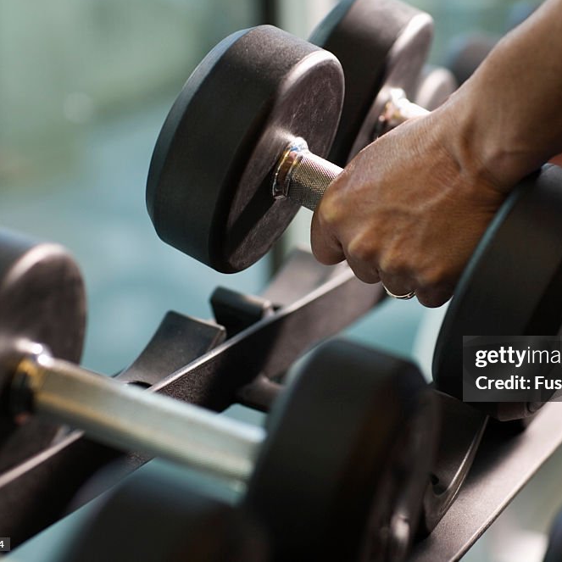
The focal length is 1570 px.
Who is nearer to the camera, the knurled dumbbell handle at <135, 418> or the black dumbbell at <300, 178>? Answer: The knurled dumbbell handle
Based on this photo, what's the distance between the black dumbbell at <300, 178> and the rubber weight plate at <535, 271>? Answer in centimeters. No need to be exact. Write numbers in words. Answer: Eighteen centimetres
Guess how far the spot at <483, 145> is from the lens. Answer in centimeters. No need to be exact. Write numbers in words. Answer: Ninety-two centimetres
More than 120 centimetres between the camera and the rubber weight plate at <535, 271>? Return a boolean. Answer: False
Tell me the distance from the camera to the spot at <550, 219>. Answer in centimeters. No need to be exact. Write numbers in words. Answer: Ninety centimetres
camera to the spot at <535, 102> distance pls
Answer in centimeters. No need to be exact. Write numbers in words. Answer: Eighty-nine centimetres
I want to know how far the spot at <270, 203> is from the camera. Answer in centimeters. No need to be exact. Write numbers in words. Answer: One hundred two centimetres
